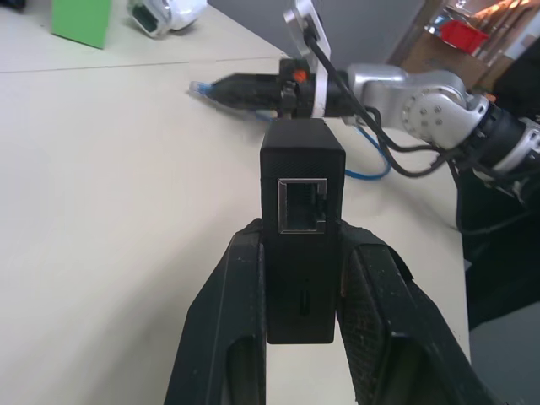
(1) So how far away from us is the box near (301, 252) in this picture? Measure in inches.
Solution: 3.2 inches
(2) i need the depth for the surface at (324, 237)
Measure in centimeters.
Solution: 8.1 centimeters
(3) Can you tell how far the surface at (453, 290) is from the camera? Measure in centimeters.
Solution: 29.9 centimeters
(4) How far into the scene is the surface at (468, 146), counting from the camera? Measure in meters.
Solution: 0.311 meters
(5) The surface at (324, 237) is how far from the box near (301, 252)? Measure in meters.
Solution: 0.007 meters
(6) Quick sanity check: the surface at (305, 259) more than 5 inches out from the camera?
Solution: nope
